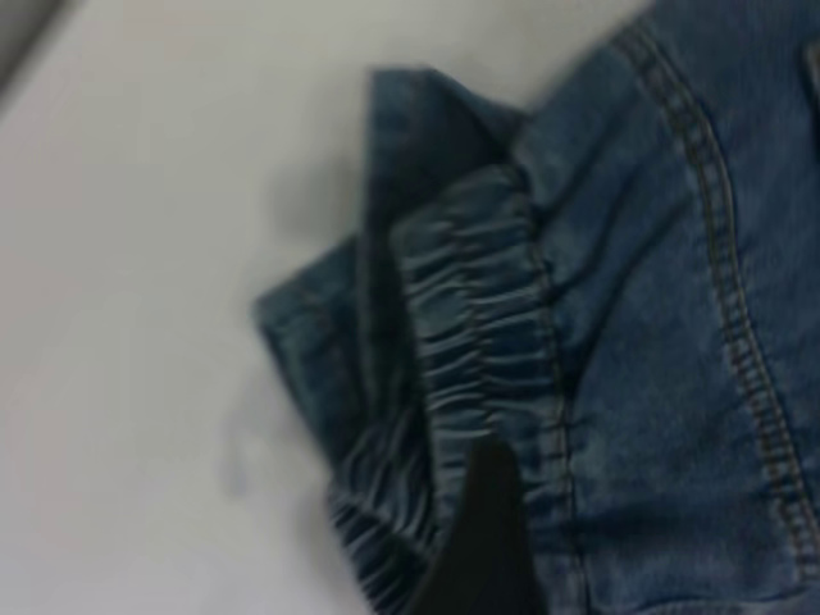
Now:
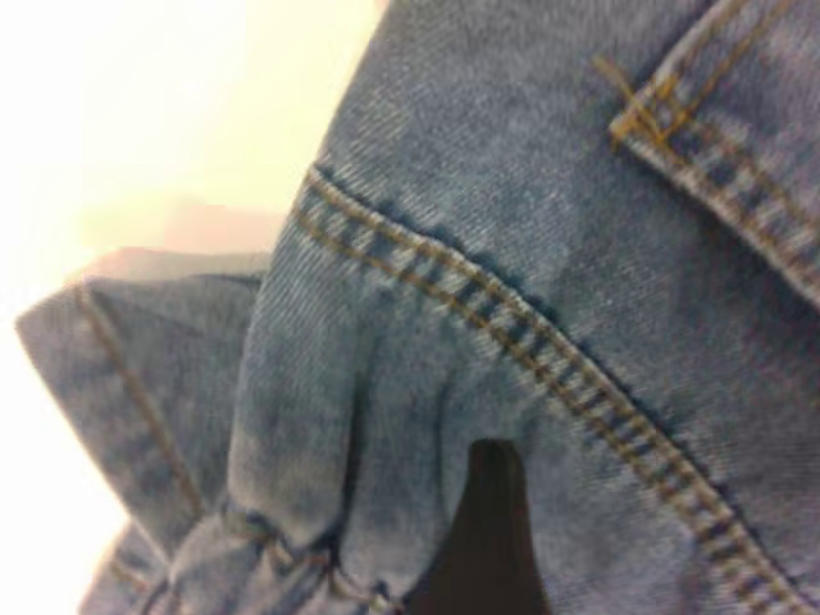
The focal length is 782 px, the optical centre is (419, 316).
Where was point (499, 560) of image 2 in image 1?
on the gripper
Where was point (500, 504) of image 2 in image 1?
on the gripper
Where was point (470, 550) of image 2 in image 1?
on the gripper
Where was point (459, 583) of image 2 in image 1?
on the gripper
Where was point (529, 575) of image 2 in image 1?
on the gripper
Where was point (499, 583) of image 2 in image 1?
on the gripper
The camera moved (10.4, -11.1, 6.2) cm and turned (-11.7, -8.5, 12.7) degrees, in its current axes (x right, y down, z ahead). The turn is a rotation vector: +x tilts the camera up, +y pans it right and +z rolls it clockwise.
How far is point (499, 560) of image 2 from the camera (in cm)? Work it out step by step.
Match in image 1: it moves with the camera, so can't triangulate
Estimated depth ~ 9.1 cm
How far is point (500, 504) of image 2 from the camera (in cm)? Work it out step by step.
Match in image 1: it moves with the camera, so can't triangulate
Estimated depth ~ 10.3 cm
